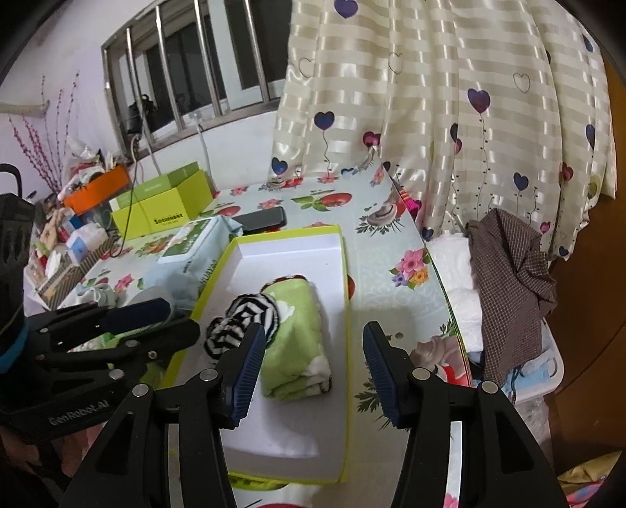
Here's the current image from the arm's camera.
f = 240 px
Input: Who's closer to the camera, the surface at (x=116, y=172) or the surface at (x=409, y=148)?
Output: the surface at (x=409, y=148)
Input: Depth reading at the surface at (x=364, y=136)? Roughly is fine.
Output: approximately 48 cm
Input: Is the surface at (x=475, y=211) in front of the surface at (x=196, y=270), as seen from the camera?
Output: no
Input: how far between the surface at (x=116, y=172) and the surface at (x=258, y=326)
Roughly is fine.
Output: approximately 85 cm
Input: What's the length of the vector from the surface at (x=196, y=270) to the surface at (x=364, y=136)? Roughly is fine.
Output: approximately 45 cm
